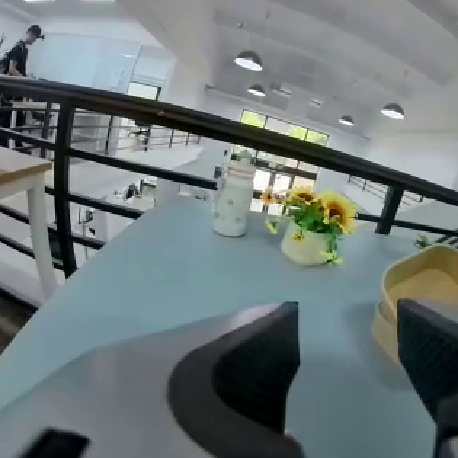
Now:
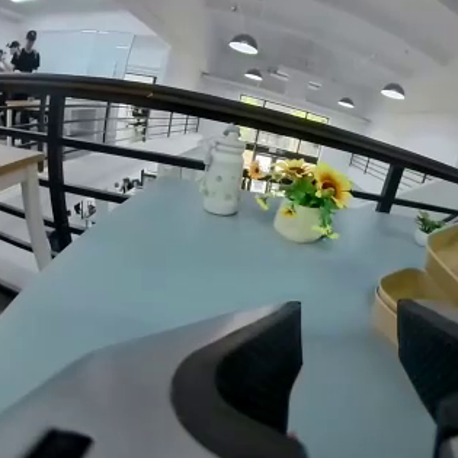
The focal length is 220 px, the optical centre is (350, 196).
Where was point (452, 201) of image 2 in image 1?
[449, 222]
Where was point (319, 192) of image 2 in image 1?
[326, 219]
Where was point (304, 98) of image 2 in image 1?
[305, 114]
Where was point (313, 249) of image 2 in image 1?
[318, 272]
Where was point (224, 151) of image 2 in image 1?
[236, 176]
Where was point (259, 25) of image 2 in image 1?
[264, 42]
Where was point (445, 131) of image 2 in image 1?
[443, 150]
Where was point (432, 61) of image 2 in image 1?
[431, 82]
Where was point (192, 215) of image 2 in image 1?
[203, 236]
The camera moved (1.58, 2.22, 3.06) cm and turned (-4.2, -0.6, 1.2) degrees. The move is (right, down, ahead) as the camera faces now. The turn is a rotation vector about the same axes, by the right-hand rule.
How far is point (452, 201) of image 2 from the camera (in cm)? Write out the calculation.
Match in image 1: (449, 222)
Lens distortion: too large to triangulate
Depth ≈ 314.6 cm
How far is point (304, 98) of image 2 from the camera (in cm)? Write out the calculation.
Match in image 1: (305, 114)
Lens distortion: too large to triangulate
Depth ≈ 607.0 cm
